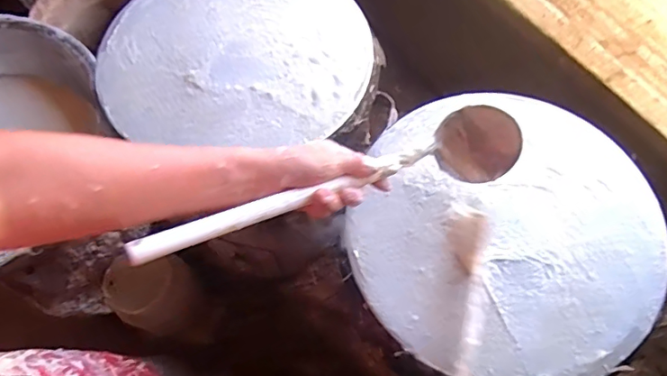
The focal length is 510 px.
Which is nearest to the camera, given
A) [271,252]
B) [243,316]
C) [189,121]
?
[189,121]

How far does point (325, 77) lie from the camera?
2.315 feet

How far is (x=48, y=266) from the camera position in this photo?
0.980 meters

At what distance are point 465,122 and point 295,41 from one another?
29.8 centimetres

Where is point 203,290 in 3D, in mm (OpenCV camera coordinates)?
(-302, 243, 1190)

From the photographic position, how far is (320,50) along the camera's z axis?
28.54 inches

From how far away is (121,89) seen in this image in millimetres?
724

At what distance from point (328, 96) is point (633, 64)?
717 mm

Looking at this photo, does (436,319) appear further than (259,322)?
No

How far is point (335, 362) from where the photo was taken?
1.286 metres

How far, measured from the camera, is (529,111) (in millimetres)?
675

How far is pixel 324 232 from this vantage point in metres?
0.933

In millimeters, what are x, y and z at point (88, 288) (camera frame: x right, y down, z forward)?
(-512, 214, 1076)

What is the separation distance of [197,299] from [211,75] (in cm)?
65.5

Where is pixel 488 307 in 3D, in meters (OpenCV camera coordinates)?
(0.171, 0.132, 0.544)

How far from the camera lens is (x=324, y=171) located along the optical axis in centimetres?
47.8

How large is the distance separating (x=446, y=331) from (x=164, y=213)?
31.4cm

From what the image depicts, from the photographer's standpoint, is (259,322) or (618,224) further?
(259,322)

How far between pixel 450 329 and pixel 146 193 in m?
0.338

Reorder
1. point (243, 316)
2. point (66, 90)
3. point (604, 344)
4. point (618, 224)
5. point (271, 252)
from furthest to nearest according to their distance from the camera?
point (243, 316), point (66, 90), point (271, 252), point (618, 224), point (604, 344)

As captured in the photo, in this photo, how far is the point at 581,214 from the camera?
597 millimetres

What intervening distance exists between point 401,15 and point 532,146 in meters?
1.174

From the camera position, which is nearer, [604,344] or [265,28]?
[604,344]
